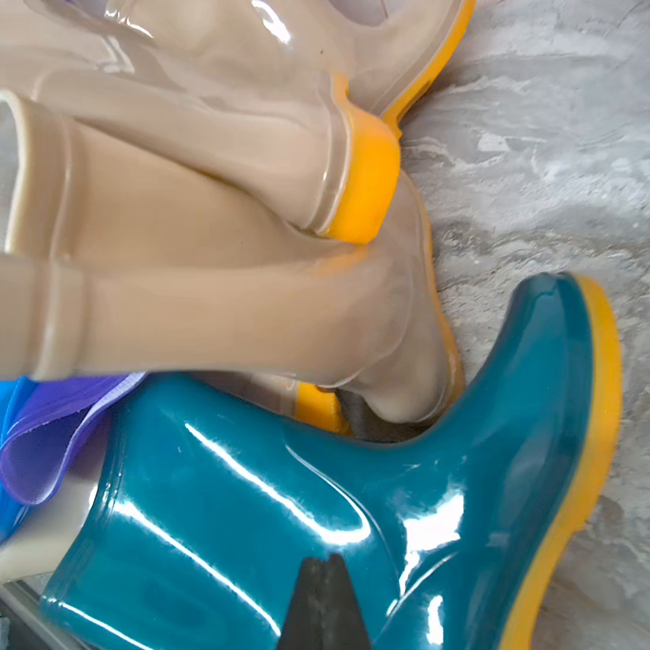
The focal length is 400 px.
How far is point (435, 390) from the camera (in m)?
0.248
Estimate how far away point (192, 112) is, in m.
0.156
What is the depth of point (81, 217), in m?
0.129
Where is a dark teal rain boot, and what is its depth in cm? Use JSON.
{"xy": [449, 516], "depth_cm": 17.8}
